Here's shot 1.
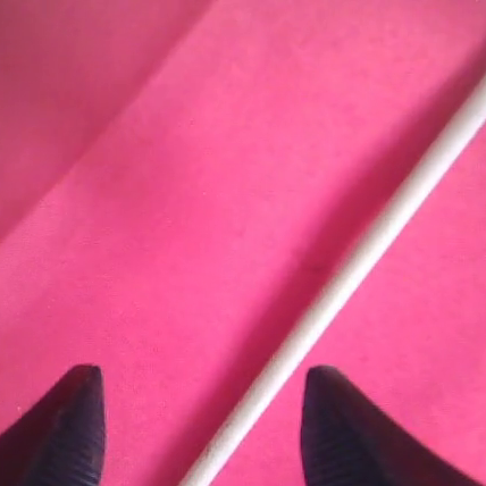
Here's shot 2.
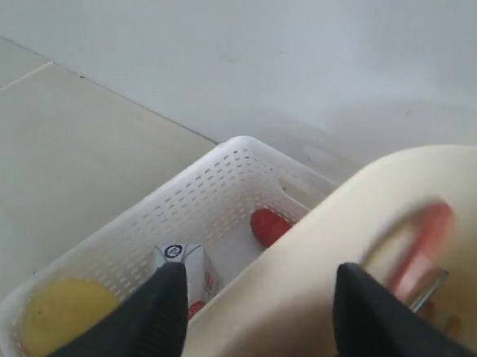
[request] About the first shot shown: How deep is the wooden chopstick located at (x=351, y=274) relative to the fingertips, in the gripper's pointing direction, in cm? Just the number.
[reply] 4.3
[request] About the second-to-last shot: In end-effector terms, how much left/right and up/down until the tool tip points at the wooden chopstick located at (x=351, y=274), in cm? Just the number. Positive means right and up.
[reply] [4.1, 1.2]
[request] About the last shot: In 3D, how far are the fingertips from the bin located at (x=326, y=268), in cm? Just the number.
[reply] 10.1
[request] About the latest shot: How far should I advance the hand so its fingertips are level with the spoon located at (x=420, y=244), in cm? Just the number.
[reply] 11.0
